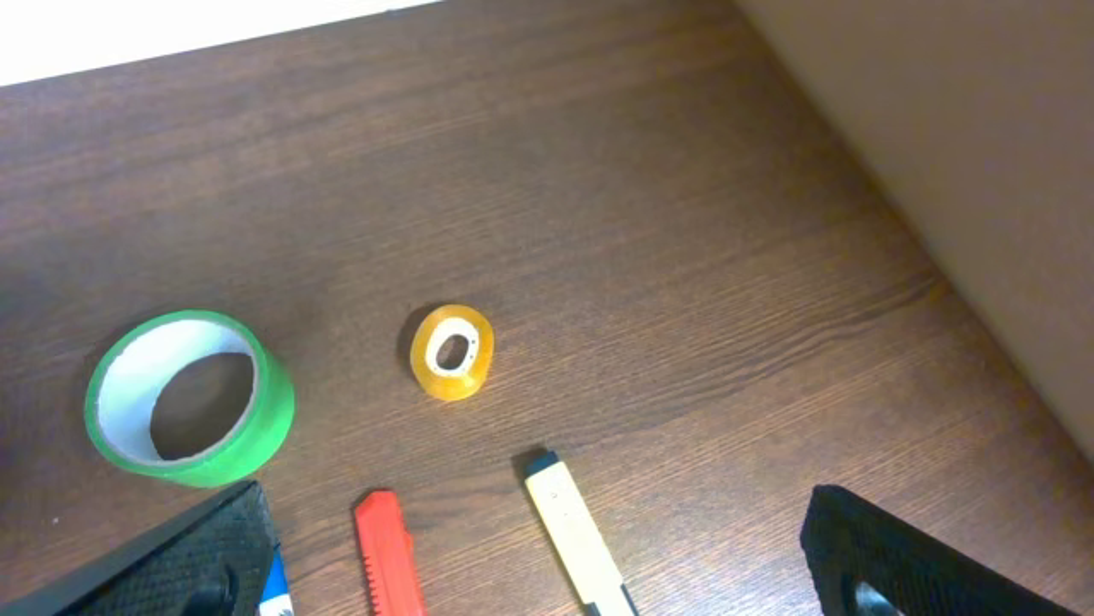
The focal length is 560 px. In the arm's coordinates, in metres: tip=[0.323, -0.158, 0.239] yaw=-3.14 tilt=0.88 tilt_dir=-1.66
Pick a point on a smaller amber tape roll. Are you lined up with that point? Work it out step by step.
Smaller amber tape roll: pixel (450, 384)
Going straight down, the gripper lands at: (495, 554)
Offset right in the image ≈ -0.032 m
Offset up in the image ≈ 0.096 m
Image right, in the arm's axes = (cos(yaw), sin(yaw)) = (cos(-3.14), sin(-3.14)) = (-1.000, -0.002)
Image up, in the arm's axes = (-sin(yaw), cos(yaw)) = (0.002, -1.000)
Move = offset right × image right + offset up × image up = -0.032 × (-1.000, -0.002) + 0.096 × (0.002, -1.000) = (0.032, -0.096) m
New position = tip + move = (0.323, -0.158) + (0.032, -0.096) = (0.355, -0.254) m
Distance to move = √(0.032² + (-0.096)²) = 0.101 m
Lined up (within 0.02 m)? 0.101 ≥ 0.02, so no
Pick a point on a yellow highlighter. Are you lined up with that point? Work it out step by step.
Yellow highlighter: pixel (552, 488)
Going straight down, the gripper lands at: (495, 554)
Offset right in the image ≈ 0.032 m
Offset up in the image ≈ 0.036 m
Image right, in the arm's axes = (cos(yaw), sin(yaw)) = (cos(-3.14), sin(-3.14)) = (-1.000, -0.002)
Image up, in the arm's axes = (-sin(yaw), cos(yaw)) = (0.002, -1.000)
Move = offset right × image right + offset up × image up = 0.032 × (-1.000, -0.002) + 0.036 × (0.002, -1.000) = (-0.032, -0.036) m
New position = tip + move = (0.323, -0.158) + (-0.032, -0.036) = (0.291, -0.194) m
Distance to move = √((-0.032)² + (-0.036)²) = 0.048 m
Lined up (within 0.02 m)? 0.048 ≥ 0.02, so no
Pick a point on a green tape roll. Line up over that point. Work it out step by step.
Green tape roll: pixel (183, 336)
Going straight down, the gripper lands at: (495, 554)
Offset right in the image ≈ -0.185 m
Offset up in the image ≈ 0.111 m
Image right, in the arm's axes = (cos(yaw), sin(yaw)) = (cos(-3.14), sin(-3.14)) = (-1.000, -0.002)
Image up, in the arm's axes = (-sin(yaw), cos(yaw)) = (0.002, -1.000)
Move = offset right × image right + offset up × image up = -0.185 × (-1.000, -0.002) + 0.111 × (0.002, -1.000) = (0.185, -0.111) m
New position = tip + move = (0.323, -0.158) + (0.185, -0.111) = (0.508, -0.269) m
Distance to move = √(0.185² + (-0.111)²) = 0.216 m
Already lined up (within 0.02 m)? 0.216 ≥ 0.02, so no
